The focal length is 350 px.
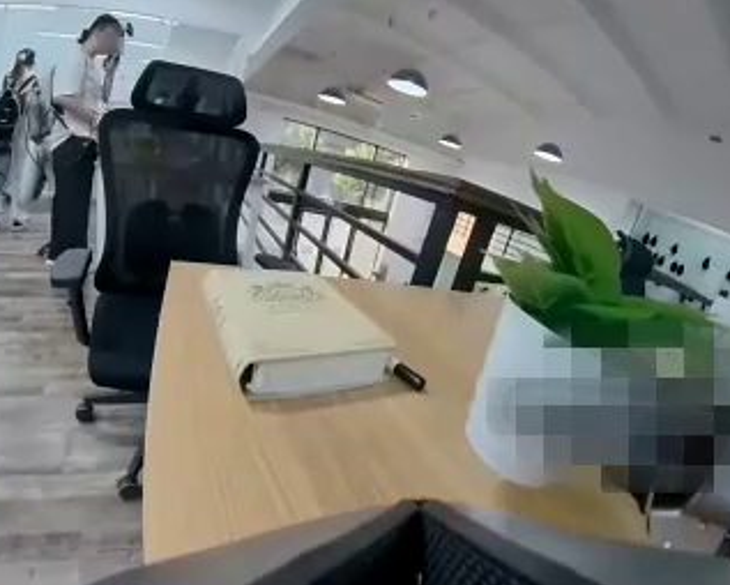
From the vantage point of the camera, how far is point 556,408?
0.457 feet

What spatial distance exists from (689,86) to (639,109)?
1.144m

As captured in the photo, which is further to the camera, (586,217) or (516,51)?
(516,51)

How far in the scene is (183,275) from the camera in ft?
1.653

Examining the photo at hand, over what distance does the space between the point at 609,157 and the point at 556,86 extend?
1.589m

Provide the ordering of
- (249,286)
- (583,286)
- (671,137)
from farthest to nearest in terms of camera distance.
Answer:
(671,137) → (249,286) → (583,286)

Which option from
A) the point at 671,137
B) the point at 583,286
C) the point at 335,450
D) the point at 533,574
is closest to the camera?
the point at 533,574

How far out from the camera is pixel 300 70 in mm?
6191

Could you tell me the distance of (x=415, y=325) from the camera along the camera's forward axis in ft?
1.817

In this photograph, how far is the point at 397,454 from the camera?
0.262m

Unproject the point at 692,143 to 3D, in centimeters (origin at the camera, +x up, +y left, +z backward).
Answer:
(244.5, -485.5, -378.6)

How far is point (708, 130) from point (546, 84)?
2.601 meters

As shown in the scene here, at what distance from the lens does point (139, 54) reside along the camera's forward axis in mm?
3492

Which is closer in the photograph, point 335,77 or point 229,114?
point 229,114

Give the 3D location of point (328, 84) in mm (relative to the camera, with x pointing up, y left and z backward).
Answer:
(4119, 790, -6441)

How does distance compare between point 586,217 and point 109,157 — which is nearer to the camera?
point 586,217

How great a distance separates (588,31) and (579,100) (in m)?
1.729

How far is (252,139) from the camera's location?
3.846ft

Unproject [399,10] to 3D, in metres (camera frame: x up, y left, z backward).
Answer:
(3.806, -0.360, -4.024)

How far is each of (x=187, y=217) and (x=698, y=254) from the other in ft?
24.375

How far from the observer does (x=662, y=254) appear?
5.270m

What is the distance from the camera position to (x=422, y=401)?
346 mm

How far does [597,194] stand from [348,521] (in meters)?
7.416
